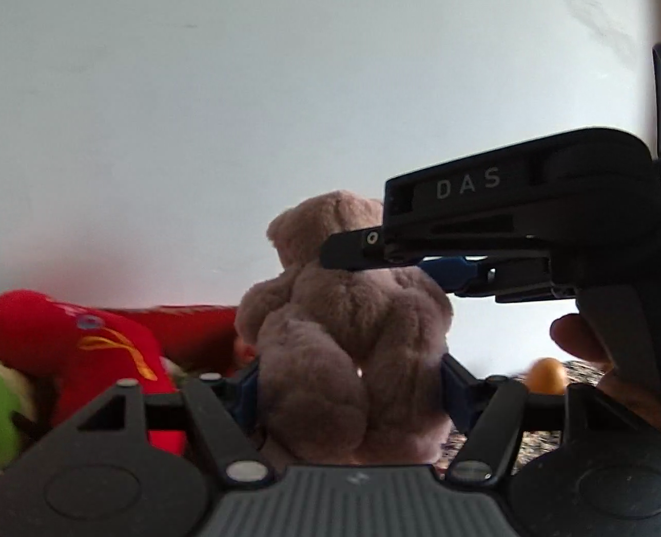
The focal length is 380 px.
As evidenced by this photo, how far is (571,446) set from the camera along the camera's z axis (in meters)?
0.06

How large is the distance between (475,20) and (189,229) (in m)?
0.36

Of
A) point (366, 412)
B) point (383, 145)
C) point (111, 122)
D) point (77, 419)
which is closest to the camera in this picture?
point (77, 419)

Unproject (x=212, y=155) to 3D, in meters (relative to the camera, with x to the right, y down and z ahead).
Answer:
(-0.104, -0.098, 0.310)

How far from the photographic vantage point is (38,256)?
0.939 ft

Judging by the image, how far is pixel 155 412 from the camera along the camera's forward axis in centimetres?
8.7

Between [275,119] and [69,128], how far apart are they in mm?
191

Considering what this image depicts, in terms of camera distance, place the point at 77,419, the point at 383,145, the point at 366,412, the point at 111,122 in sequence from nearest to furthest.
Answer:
the point at 77,419, the point at 366,412, the point at 111,122, the point at 383,145

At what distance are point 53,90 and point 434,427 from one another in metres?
0.38

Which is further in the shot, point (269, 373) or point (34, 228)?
point (34, 228)

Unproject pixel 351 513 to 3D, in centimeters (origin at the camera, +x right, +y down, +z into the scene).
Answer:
(0.3, 4.0, 5.2)

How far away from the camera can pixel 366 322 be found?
0.428 ft

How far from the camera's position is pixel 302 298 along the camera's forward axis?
0.14 meters

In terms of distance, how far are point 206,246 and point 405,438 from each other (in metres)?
0.27

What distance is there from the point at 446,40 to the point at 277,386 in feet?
1.20

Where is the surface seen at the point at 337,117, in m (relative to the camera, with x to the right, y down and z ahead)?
(0.005, -0.137, 0.329)

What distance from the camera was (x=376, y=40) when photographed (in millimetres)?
311

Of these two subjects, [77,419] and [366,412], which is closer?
[77,419]

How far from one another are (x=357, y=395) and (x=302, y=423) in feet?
0.07

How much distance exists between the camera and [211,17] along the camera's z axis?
0.27 meters

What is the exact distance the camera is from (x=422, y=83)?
1.107 ft

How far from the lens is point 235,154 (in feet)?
1.04

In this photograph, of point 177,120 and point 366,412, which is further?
point 177,120
